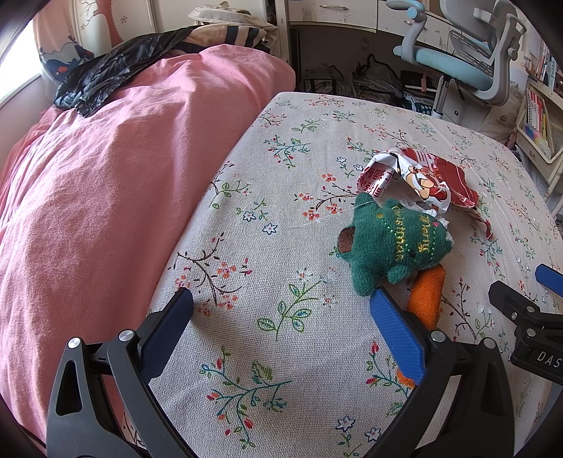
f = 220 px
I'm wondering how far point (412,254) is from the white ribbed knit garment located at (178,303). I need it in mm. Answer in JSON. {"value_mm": null}
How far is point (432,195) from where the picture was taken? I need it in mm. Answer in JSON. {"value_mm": 101}
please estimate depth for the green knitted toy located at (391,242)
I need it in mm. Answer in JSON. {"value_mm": 101}
